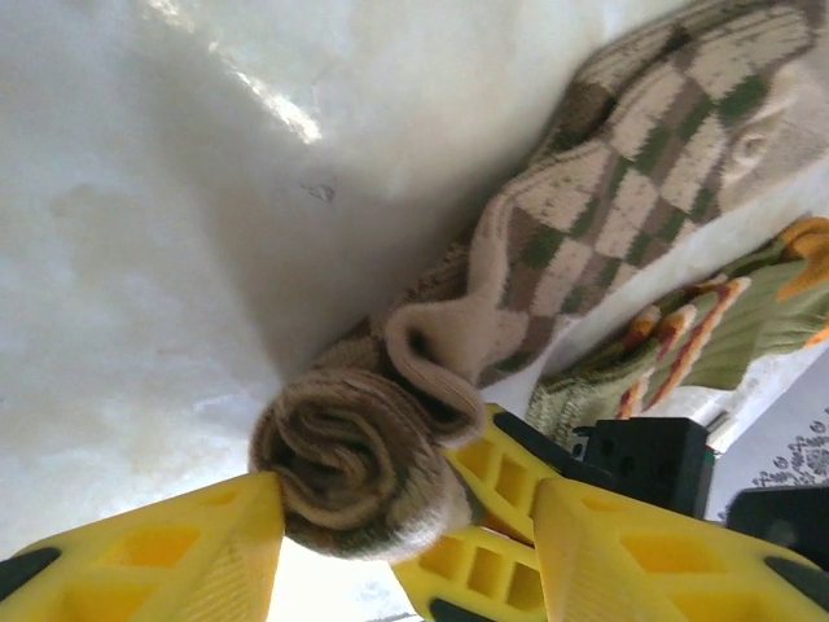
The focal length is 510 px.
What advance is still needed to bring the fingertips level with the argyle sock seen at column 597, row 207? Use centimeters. 6.4
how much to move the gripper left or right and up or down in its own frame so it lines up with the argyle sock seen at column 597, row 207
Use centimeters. 4.9 to the right; 3.9 up
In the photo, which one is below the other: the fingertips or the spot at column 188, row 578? the spot at column 188, row 578
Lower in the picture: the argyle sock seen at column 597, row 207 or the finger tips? the finger tips
